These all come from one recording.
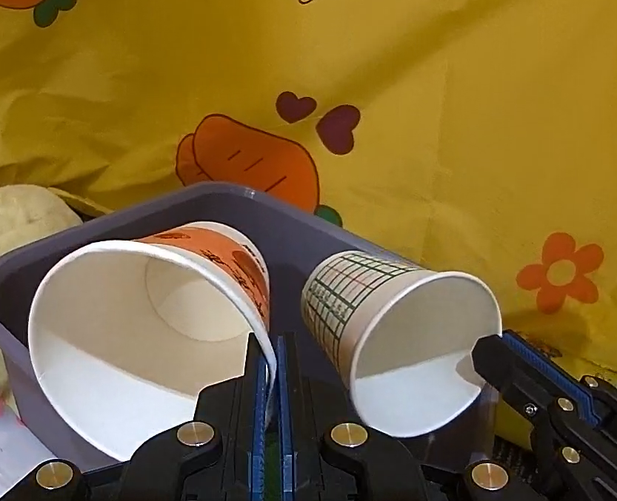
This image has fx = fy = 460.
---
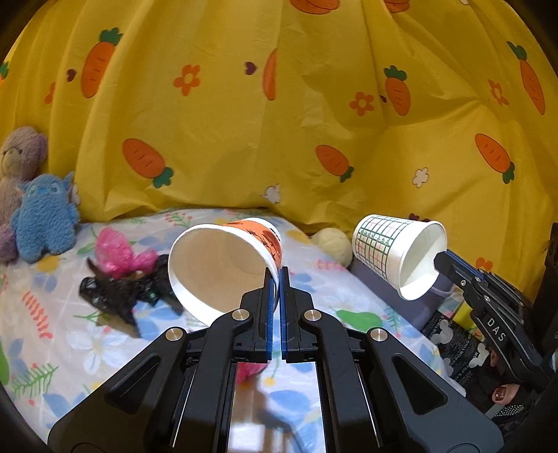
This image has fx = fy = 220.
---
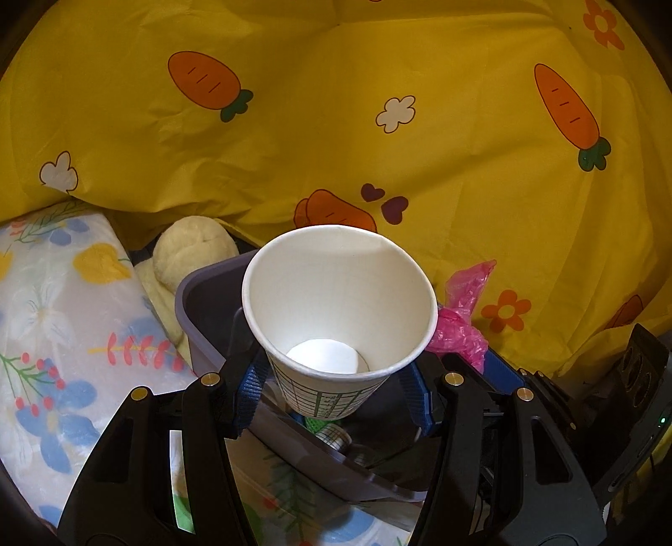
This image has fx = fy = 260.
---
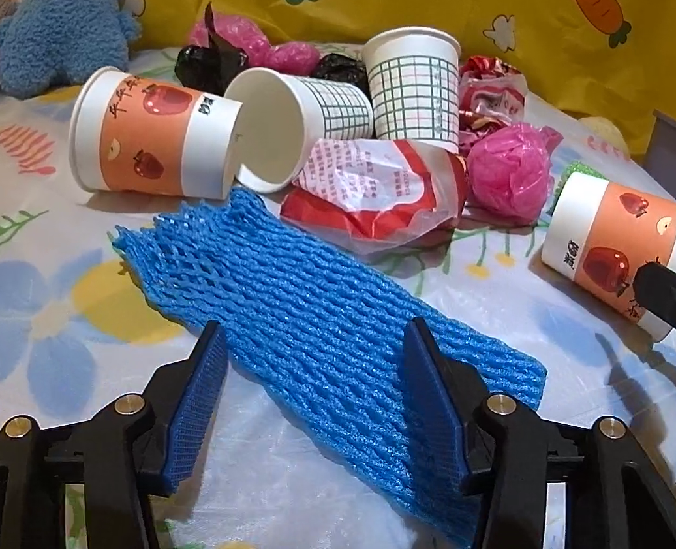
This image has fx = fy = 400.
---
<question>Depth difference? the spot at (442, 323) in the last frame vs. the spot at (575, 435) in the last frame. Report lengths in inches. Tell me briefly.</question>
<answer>2.8 inches farther.</answer>
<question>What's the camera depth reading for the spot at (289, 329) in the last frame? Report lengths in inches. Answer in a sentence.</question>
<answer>That's 5.1 inches.</answer>
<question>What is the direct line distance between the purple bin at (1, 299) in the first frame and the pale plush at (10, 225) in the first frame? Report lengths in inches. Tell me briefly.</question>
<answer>approx 6.8 inches</answer>
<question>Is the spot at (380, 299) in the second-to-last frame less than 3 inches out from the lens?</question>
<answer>Nope</answer>
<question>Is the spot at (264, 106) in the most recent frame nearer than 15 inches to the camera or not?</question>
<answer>Yep</answer>
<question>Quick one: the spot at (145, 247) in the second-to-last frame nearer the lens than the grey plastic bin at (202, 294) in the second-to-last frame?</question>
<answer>Nope</answer>
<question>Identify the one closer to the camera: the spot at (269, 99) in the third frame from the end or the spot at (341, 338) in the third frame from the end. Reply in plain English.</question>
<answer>Looks like the spot at (341, 338) in the third frame from the end.</answer>
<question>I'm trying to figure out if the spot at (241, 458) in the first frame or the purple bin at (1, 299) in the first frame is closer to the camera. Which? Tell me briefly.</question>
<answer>The spot at (241, 458) in the first frame, I think.</answer>
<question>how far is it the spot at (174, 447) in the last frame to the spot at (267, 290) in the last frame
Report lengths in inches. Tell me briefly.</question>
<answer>Close to 3.0 inches.</answer>
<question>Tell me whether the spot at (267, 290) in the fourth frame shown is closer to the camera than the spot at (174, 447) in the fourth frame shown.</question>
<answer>Nope</answer>
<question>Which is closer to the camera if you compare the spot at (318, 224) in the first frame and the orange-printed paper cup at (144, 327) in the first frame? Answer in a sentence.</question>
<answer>The orange-printed paper cup at (144, 327) in the first frame is nearer the lens.</answer>
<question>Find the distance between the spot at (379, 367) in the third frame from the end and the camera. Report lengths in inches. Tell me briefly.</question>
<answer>Estimated at 2.0 inches.</answer>
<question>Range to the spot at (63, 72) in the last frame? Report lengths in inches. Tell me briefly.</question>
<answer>12.8 inches from the camera.</answer>
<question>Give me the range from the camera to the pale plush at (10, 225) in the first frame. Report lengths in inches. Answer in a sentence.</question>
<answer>I'd estimate 12.0 inches.</answer>
